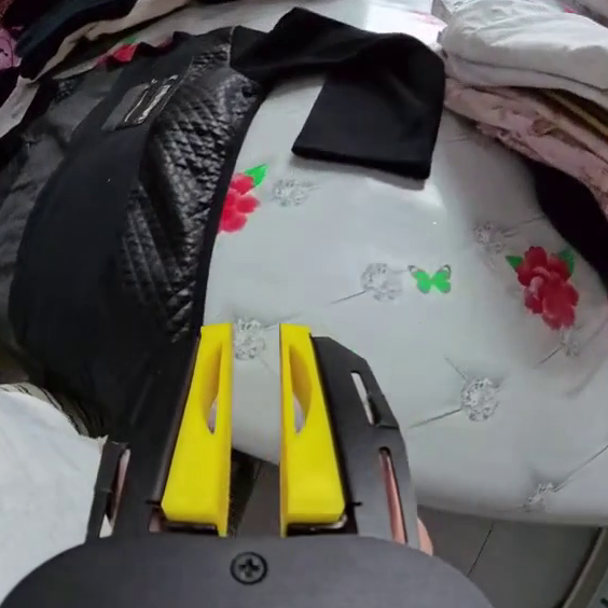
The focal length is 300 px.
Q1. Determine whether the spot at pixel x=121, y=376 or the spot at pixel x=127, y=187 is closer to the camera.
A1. The spot at pixel x=121, y=376.

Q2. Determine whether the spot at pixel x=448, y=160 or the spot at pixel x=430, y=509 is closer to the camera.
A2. The spot at pixel x=430, y=509.

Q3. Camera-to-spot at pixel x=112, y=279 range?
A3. 11.0 inches.

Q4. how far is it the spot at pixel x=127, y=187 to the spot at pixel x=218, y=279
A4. 7.2 inches.

